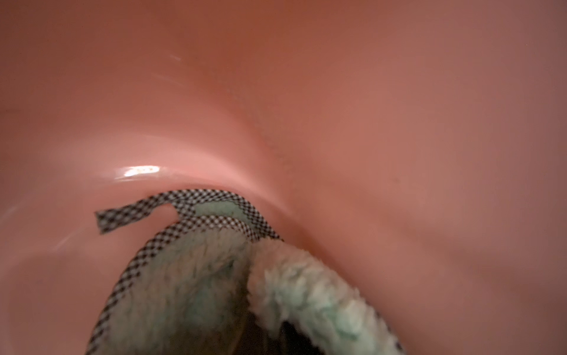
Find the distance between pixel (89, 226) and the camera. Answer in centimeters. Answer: 7cm
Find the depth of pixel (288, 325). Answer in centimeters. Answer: 6cm
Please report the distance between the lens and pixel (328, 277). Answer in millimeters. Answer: 68mm
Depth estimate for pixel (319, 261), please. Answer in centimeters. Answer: 7cm
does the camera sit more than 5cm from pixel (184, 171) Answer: yep
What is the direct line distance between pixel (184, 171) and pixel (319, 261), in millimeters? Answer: 61mm
